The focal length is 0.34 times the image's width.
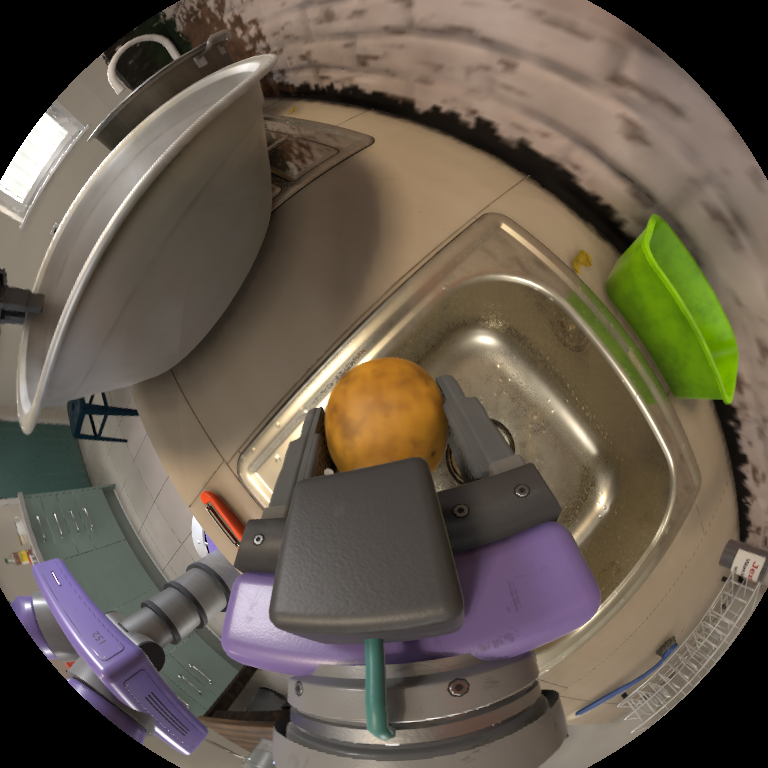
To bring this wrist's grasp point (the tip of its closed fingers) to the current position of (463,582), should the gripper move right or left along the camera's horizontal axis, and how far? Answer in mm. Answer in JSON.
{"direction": "right", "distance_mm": 17}

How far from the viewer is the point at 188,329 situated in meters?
0.176

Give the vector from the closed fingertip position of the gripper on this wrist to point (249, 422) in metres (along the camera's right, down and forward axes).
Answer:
(-0.122, 0.019, 0.058)

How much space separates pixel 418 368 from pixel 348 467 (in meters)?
0.060

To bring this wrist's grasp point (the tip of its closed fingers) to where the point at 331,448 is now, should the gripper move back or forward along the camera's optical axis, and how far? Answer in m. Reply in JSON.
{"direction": "back", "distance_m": 0.031}

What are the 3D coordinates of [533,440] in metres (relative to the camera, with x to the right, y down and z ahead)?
(0.204, 0.077, 0.313)

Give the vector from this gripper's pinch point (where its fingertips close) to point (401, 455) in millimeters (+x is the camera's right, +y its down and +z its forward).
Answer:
(8, 16, -41)

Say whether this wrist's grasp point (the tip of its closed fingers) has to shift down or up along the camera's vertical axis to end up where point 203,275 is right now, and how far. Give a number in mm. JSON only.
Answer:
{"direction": "up", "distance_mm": 97}

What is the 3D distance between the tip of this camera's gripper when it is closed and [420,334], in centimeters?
10.6

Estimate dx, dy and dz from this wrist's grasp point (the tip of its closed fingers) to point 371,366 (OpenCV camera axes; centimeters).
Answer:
(-0.6, -2.5, -2.8)

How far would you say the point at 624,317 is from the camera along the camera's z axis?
18.6 centimetres

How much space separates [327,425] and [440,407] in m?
0.057

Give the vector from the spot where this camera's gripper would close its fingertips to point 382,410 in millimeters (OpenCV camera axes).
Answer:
(0, -5, -41)

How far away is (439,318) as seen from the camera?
0.244m

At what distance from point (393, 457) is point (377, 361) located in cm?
4.8

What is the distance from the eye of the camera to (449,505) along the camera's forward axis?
6.4 centimetres

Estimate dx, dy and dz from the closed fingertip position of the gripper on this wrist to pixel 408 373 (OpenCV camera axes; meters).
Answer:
(0.012, -0.022, -0.032)

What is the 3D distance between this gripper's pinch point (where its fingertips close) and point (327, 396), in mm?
69

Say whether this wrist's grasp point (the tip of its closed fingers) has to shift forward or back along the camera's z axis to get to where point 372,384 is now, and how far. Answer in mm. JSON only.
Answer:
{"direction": "back", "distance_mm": 36}

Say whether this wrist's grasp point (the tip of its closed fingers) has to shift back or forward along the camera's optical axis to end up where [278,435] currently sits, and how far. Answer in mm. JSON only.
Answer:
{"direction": "forward", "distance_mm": 49}
